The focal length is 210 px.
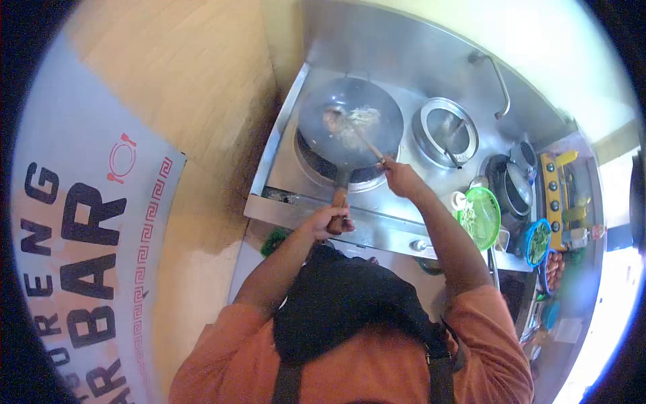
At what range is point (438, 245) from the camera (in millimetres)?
357

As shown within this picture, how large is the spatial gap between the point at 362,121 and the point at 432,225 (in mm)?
473

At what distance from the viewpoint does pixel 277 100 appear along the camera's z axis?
1055 mm

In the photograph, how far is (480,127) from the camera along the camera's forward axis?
766mm

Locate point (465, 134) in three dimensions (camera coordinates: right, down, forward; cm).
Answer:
(60.0, -30.3, 74.5)

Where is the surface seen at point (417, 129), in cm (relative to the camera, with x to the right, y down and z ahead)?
(36.4, -30.8, 77.5)

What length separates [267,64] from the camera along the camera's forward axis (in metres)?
0.869

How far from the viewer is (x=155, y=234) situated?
18.19 inches

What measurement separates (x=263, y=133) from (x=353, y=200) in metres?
0.677

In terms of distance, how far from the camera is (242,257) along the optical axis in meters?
1.293

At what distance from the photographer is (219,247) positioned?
966 millimetres

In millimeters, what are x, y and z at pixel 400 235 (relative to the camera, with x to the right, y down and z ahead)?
(262, 120, 737)

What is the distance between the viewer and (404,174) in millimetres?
437

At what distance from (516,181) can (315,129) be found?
87.3 centimetres

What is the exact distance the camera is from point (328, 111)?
659 millimetres

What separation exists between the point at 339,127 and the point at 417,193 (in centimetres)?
43.7
